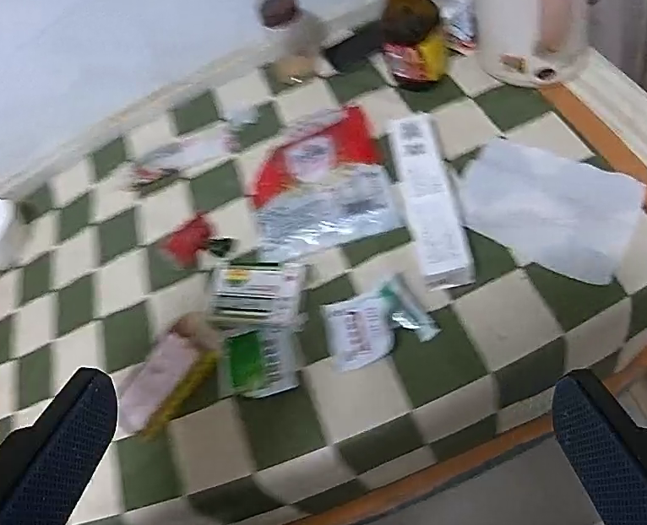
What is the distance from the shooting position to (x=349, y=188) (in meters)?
0.575

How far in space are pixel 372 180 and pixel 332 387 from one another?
0.241 metres

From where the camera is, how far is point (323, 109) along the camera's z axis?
65.8cm

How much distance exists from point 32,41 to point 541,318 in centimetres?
70.0

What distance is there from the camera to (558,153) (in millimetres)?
527

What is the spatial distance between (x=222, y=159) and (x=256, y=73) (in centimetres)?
17.2

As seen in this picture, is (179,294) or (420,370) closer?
(420,370)

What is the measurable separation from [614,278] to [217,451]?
1.330 feet

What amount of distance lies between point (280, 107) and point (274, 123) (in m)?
0.032

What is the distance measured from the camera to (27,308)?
0.604 meters

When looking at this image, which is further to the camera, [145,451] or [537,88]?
[537,88]

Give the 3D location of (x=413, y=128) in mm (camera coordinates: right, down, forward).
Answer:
(104, -153, 575)

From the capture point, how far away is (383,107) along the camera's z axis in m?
0.633

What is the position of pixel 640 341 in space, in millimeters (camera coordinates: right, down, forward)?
(370, 100, 521)

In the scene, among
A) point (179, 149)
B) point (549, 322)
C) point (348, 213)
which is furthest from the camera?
point (179, 149)

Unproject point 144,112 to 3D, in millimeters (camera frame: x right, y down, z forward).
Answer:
(-271, -221, 720)

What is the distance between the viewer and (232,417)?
0.467m

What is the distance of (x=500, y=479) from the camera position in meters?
1.037

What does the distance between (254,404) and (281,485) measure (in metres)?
0.084

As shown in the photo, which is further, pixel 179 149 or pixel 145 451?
pixel 179 149

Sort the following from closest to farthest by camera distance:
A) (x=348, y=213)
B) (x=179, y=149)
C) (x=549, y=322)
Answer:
(x=549, y=322)
(x=348, y=213)
(x=179, y=149)

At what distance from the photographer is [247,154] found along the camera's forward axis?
64.6 cm

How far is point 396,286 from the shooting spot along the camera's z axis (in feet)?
1.623
